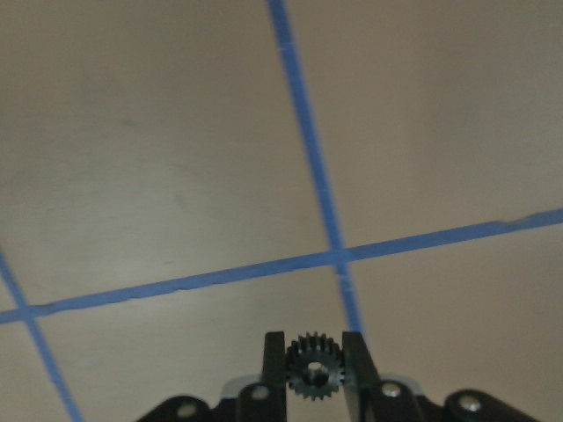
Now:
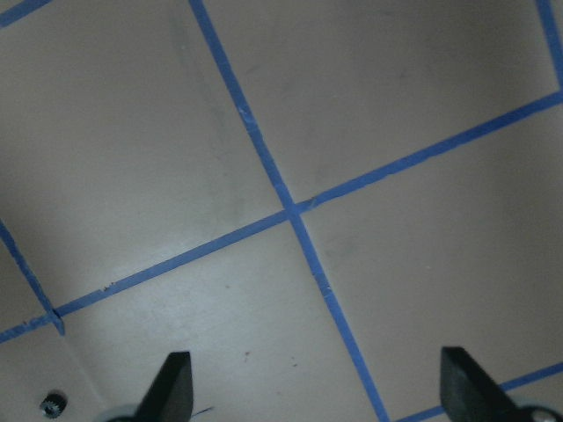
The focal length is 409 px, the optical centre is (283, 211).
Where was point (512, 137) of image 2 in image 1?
[274, 289]
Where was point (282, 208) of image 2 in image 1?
[16, 307]
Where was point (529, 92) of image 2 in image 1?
[296, 246]
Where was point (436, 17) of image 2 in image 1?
[196, 142]
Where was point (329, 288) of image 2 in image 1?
[66, 396]
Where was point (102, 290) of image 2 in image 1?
out of view
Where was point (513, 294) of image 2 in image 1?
out of view
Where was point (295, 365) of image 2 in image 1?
out of view
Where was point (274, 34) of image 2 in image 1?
[6, 120]
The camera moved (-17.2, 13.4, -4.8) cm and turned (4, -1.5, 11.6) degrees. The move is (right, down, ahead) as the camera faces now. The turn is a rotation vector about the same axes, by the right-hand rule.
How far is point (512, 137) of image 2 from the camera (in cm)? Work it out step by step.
In image 1: (274, 289)
Lens distortion: small
With the camera's turn undone = (274, 289) rotated by (-4, 1.5, -11.6) degrees = (304, 318)
Disparity in x = 304 - 512 = -208 px
Pixels from centre = 304 - 283 = 21 px
Depth = (focal length · move right - pixels from centre · move ahead) / disparity = (409 · (-17.2) - 21 · (-4.8)) / (-208) = (-7034.8 - (-100.8)) / (-208) = -6934 / (-208) = 33.3 cm
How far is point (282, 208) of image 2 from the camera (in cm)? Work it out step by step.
In image 1: (16, 307)
Lens distortion: small
With the camera's turn undone = (16, 307) rotated by (-4, 1.5, -11.6) degrees = (53, 387)
Disparity in x = 53 - 282 = -229 px
Pixels from centre = 53 - 283 = -230 px
Depth = (focal length · move right - pixels from centre · move ahead) / disparity = (409 · (-17.2) - (-230) · (-4.8)) / (-229) = (-7034.8 - 1104) / (-229) = -8138.8 / (-229) = 35.5 cm
